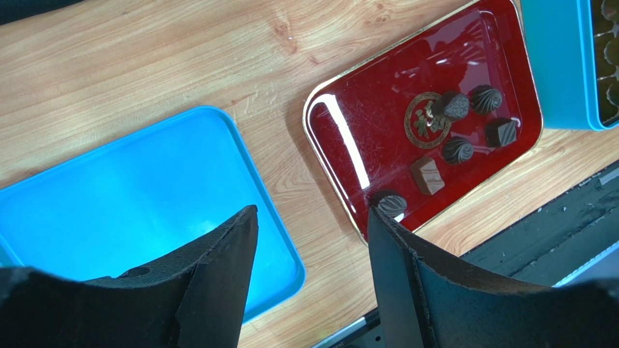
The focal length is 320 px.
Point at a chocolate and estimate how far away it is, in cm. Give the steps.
Location: (424, 169)
Opposite edges: (419, 159), (435, 192)
Apparent span = √((435 - 419)² + (192 - 159)²) = 37 px
Real span ≈ 3.7 cm
Distance = focal length × real span / apparent span = 320 × 3.7 / 37 = 32.0 cm
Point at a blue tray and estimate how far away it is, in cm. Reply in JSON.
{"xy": [121, 204], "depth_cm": 23.9}
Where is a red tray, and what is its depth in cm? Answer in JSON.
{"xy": [465, 53], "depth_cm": 30.8}
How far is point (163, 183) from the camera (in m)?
0.246
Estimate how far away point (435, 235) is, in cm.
34.3
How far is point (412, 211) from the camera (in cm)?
32.2
